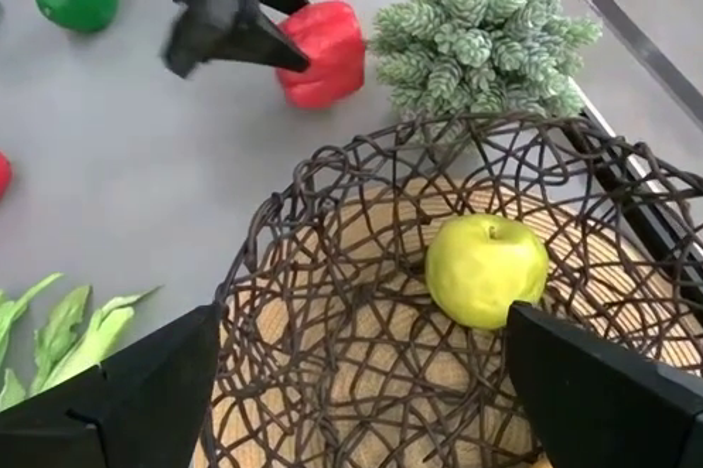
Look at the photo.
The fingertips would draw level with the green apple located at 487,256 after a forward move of 156 mm.
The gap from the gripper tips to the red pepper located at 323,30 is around 321 mm.
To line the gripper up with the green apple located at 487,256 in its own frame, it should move 82 mm to the right and 43 mm down.
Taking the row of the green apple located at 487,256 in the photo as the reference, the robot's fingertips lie below it.
